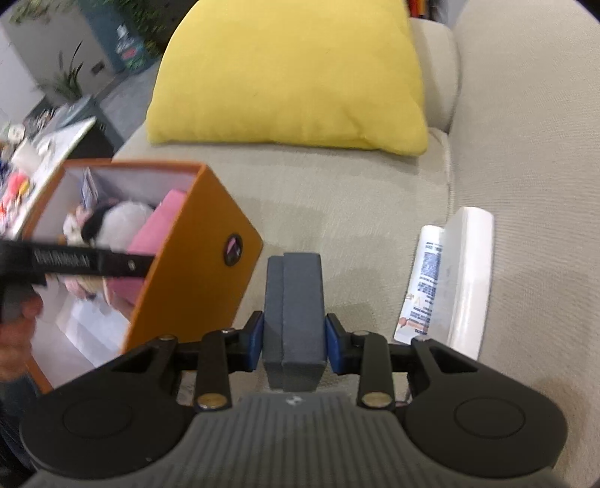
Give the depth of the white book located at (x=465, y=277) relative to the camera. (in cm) 18 centimetres
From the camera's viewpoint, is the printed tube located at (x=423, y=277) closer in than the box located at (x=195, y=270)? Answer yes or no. no
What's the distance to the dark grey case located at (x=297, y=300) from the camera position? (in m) 0.13 metres
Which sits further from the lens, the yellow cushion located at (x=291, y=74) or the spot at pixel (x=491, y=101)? the yellow cushion located at (x=291, y=74)
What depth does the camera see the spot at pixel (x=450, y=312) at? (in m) 0.19 metres
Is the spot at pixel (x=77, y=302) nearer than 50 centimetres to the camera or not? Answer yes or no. yes
